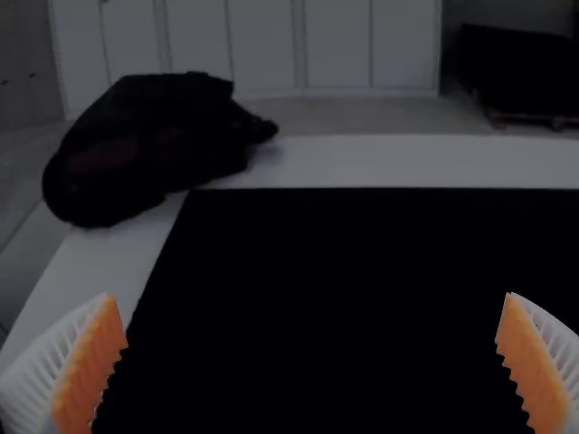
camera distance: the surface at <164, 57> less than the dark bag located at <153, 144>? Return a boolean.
false
